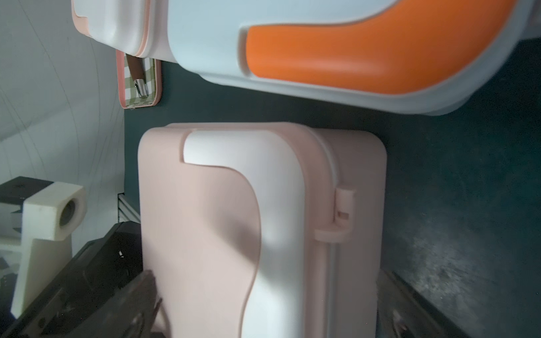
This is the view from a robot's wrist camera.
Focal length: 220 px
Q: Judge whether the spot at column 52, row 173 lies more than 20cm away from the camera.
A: yes
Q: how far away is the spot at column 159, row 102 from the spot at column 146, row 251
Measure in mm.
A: Looks like 380mm.
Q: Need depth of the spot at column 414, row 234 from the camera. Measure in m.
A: It's about 0.204m away.
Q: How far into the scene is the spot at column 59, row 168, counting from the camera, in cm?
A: It's about 54.7cm away.
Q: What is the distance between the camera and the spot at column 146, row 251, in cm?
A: Somewhere near 17.8cm.
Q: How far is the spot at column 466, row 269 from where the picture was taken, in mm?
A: 185mm from the camera.
